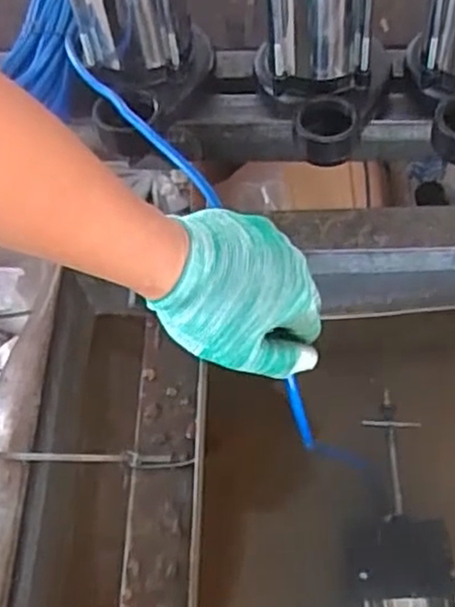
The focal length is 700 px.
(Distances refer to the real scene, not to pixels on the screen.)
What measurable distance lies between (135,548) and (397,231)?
0.991ft

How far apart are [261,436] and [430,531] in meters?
0.169

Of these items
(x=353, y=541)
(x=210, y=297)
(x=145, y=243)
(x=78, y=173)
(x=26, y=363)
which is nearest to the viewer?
(x=78, y=173)

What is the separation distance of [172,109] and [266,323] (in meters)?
0.250

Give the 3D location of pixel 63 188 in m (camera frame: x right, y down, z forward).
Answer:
(-0.078, -0.056, 0.351)

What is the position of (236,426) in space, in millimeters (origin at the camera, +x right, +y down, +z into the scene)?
(9, 112, 646)

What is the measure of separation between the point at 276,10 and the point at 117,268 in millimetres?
287

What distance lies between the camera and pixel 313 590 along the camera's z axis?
59.0 centimetres

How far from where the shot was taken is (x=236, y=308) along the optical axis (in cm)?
44.8

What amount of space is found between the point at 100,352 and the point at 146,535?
24.6 cm

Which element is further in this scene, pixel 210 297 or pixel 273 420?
pixel 273 420

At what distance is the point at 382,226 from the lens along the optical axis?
1.814 feet

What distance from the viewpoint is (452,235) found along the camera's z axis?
537mm

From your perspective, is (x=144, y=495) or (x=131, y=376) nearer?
(x=144, y=495)

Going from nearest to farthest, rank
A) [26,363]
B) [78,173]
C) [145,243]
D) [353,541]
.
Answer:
1. [78,173]
2. [145,243]
3. [26,363]
4. [353,541]

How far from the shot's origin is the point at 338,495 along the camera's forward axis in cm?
60.9

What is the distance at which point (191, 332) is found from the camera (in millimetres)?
457

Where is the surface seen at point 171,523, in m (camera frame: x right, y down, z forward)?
(-0.035, 0.142, 0.460)

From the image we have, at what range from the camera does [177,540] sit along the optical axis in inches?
17.95

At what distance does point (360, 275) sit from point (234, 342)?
168mm

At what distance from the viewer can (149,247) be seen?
16.01 inches

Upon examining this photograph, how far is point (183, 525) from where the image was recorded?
0.462 m

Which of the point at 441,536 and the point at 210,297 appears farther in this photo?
the point at 441,536
